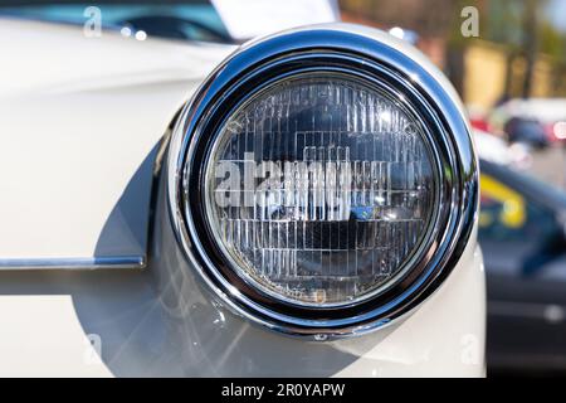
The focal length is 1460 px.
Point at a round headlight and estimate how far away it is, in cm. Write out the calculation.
Pixel: (323, 180)
Endpoints: (233, 309), (411, 54)
Size in the image = √((411 − 233)² + (309 − 54)²) = 311 px
Actual size ≈ 22.9 cm
Distance from the camera = focal length × actual size / size in the image = 1460 × 22.9 / 311 = 107.5 cm
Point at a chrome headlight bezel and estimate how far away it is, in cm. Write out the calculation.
Pixel: (352, 64)
Endpoints: (204, 85), (453, 266)
Size in the image = √((453 − 204)² + (266 − 85)²) = 308 px
Actual size ≈ 22.7 cm
Distance from the camera = focal length × actual size / size in the image = 1460 × 22.7 / 308 = 107.6 cm
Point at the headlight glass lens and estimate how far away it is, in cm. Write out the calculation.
Pixel: (320, 189)
Endpoints: (269, 295), (370, 83)
Size in the image = √((370 − 269)² + (295 − 83)²) = 235 px
Actual size ≈ 17.3 cm
Distance from the camera = focal length × actual size / size in the image = 1460 × 17.3 / 235 = 107.5 cm
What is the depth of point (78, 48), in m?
1.285
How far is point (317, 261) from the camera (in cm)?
108.0
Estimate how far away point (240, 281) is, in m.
1.075
